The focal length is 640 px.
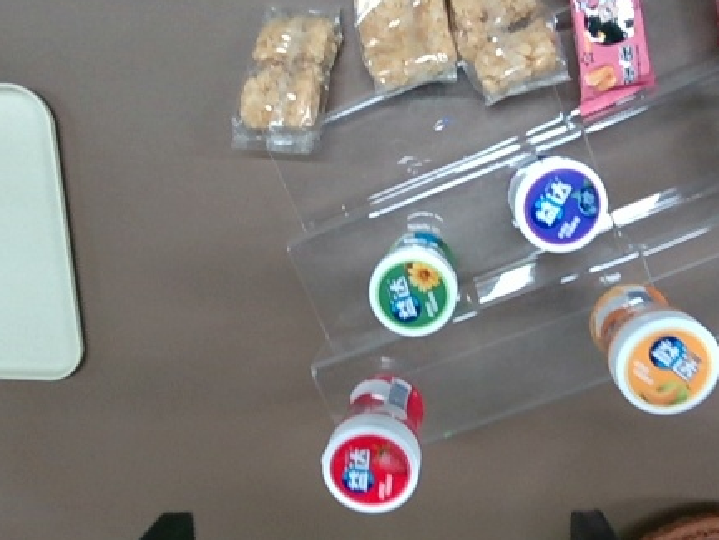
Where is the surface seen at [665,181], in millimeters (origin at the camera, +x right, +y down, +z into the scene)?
(256, -74, 515)

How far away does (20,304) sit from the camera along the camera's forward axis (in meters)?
0.628

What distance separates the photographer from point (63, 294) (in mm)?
619

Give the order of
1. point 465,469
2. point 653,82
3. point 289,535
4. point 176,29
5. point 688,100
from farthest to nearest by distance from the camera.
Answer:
point 289,535
point 465,469
point 176,29
point 688,100
point 653,82

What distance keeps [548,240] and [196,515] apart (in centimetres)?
47.0

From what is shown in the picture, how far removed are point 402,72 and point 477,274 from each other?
18.1 cm

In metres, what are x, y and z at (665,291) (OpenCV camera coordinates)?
(0.266, 0.019, 0.531)

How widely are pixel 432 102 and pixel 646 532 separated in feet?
1.475

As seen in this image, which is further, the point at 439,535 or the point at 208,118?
the point at 439,535

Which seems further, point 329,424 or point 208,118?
point 329,424

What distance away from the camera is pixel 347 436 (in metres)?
0.354

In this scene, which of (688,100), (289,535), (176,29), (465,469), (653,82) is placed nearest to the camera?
(653,82)

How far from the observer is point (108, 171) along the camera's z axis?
0.590 m

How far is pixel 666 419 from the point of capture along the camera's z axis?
55.4 centimetres

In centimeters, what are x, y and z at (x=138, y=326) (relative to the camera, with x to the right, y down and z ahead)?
(-20.3, 5.3, 61.6)

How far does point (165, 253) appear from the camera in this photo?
0.597 metres

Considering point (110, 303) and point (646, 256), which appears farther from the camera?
point (110, 303)

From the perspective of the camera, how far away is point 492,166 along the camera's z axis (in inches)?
20.79

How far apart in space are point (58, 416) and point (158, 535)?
1.925 ft

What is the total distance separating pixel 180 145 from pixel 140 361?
206 mm

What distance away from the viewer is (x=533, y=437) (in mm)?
577

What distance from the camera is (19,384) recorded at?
0.648 m

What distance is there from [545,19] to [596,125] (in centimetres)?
8.9
